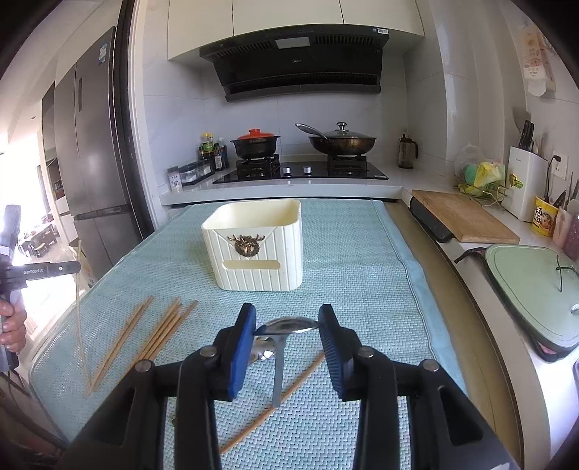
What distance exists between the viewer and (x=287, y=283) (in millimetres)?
373

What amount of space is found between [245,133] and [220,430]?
1407mm

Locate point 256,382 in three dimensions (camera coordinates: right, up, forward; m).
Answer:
(-0.036, -0.164, 0.239)

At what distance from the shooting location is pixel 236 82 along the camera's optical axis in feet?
3.138

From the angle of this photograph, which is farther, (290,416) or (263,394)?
(263,394)

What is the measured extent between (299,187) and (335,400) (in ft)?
2.286

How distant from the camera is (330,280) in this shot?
399 millimetres

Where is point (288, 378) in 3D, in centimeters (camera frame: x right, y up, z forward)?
(0.3, -15.8, 24.2)

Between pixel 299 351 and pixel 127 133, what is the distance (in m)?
1.030

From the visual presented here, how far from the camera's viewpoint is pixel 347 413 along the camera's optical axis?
7.53 inches

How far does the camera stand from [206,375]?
6.2 centimetres

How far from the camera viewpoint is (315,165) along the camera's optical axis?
108.6 cm

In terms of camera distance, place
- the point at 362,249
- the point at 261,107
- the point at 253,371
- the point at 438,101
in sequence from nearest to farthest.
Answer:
the point at 253,371 < the point at 362,249 < the point at 438,101 < the point at 261,107

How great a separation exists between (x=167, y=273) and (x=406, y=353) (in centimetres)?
49.4

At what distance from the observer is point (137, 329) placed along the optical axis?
313 millimetres

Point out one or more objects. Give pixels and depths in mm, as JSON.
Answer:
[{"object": "holder", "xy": [259, 246], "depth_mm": 338}, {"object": "red-lidded pot", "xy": [255, 143], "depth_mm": 949}, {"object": "cutting board", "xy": [463, 217], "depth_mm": 410}, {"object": "metal spoon", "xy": [290, 324], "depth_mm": 111}, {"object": "pan", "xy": [342, 141], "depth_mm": 826}]

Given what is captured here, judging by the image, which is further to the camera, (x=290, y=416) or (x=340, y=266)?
(x=340, y=266)

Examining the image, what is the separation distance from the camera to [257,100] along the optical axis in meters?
1.114
